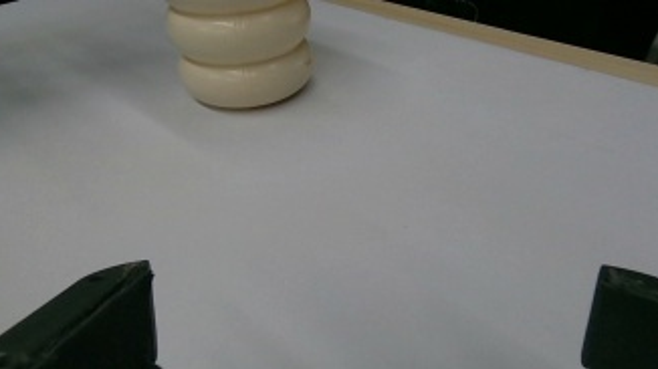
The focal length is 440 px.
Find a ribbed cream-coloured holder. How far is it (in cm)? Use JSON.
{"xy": [245, 63], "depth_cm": 29.8}
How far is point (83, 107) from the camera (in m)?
0.340
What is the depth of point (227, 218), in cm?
24.1
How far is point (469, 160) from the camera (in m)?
0.267
